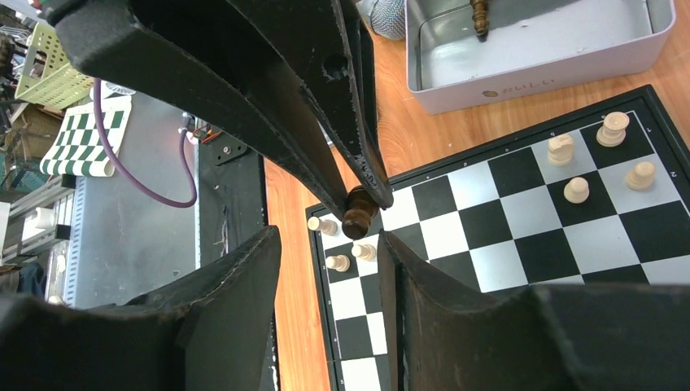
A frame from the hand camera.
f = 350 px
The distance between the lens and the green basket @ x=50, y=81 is 758 mm.
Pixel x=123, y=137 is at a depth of 675 mm.
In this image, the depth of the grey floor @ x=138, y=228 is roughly 582 mm.
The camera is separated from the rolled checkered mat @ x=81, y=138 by 758 mm.
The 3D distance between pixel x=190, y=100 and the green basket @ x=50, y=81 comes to 917 mm.
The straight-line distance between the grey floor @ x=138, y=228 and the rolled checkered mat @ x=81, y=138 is 340 mm.
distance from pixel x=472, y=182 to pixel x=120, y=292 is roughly 573 mm
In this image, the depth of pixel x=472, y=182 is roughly 305 mm.
